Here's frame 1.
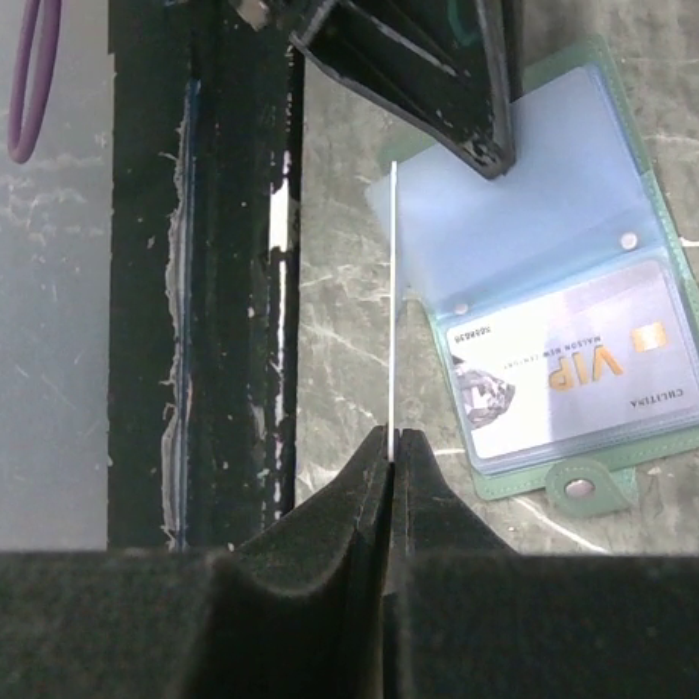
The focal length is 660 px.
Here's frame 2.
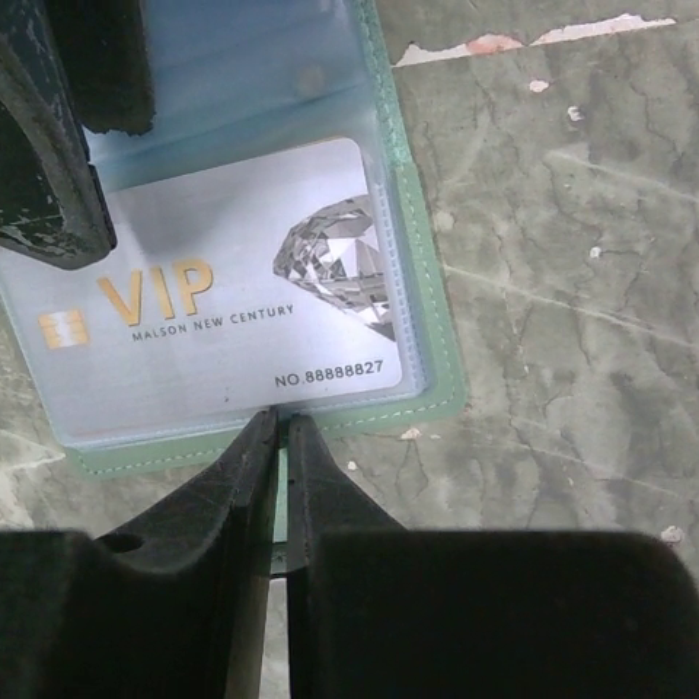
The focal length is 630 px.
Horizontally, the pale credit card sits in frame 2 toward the left.
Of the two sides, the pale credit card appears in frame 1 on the right.
